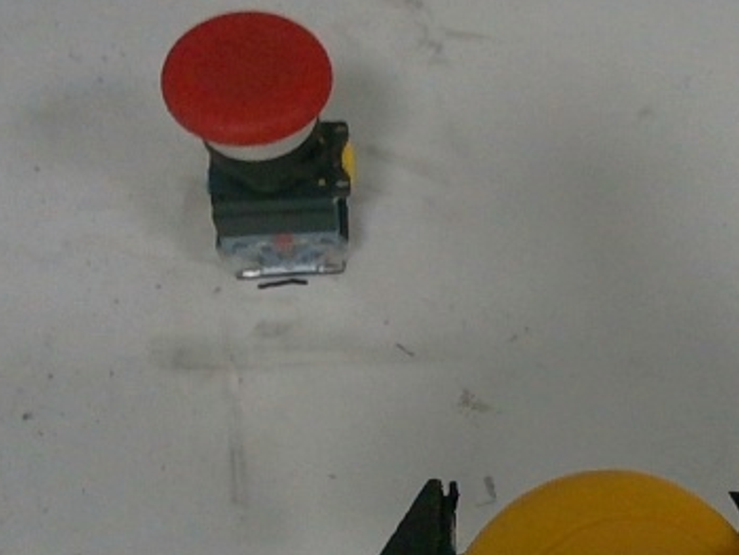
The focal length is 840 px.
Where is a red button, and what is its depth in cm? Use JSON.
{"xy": [245, 72], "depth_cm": 19.0}
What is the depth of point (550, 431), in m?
0.236
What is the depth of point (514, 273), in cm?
25.7
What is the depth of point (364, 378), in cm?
23.8
